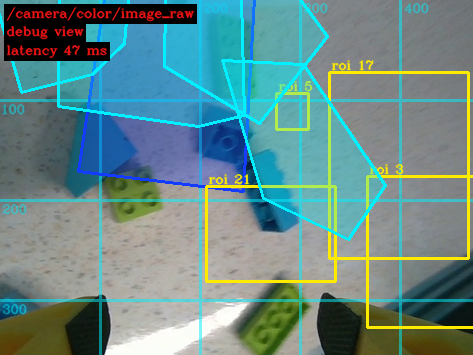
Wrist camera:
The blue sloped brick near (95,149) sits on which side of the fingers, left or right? Left.
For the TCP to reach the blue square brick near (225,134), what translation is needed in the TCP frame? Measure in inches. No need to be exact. Right: 0 in; up: 0 in; forward: 7 in.
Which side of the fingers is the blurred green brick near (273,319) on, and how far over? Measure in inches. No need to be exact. Right: 2 in.
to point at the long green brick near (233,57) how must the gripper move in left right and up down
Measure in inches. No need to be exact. Right: 1 in; up: 2 in.
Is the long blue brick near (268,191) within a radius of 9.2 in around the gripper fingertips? Yep.
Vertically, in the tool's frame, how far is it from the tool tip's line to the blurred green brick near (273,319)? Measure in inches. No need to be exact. Down: 5 in.
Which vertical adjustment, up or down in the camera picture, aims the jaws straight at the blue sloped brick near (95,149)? Up.
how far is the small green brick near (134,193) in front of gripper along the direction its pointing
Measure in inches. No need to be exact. 5 in.
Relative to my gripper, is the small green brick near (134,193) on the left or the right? Left.
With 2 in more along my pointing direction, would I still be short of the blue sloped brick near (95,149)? Yep.
